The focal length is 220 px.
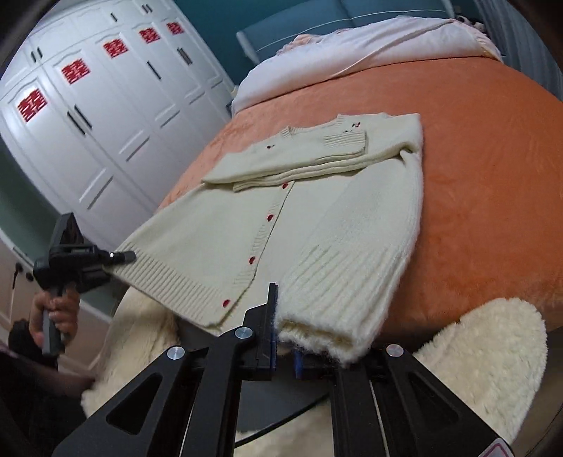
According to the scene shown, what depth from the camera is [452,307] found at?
168 mm

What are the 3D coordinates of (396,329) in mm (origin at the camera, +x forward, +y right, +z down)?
(189, 118, 96)

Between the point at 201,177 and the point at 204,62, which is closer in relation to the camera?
the point at 201,177

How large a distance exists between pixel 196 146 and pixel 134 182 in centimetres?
65.4

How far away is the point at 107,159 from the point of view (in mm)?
957

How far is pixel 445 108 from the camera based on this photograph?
1.181ft

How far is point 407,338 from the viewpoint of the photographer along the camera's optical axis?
180mm

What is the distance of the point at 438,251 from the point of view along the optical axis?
0.210 m

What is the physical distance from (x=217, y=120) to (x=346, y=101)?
159.9 centimetres

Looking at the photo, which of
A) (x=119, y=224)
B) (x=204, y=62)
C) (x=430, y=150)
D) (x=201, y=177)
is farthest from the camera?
(x=204, y=62)

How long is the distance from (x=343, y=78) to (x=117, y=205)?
4.687 feet

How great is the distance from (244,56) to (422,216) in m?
2.294

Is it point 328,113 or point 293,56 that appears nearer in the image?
point 328,113

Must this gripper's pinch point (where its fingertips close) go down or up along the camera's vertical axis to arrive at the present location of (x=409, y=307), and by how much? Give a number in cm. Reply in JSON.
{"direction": "down", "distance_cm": 3.8}

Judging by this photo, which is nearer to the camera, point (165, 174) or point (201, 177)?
point (201, 177)

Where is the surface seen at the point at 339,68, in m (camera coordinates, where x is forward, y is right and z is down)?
(0.799, 0.272, -0.814)

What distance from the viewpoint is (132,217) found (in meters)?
1.141

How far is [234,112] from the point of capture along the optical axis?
1176 mm

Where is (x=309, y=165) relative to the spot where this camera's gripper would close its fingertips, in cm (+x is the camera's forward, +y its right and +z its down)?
(17.9, 3.8, -14.2)

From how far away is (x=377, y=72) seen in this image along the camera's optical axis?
2.310ft

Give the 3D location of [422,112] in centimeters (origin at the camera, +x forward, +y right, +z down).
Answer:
(38.5, 34.1, -30.3)

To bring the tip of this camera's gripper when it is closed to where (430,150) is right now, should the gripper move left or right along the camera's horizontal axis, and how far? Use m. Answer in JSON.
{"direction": "right", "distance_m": 0.265}

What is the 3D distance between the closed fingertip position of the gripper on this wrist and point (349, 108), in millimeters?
624

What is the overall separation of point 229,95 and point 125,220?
1662 mm

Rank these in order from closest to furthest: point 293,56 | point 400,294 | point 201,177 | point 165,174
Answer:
point 400,294 < point 201,177 < point 293,56 < point 165,174

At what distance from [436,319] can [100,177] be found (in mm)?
1525

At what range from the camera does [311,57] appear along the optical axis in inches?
32.56
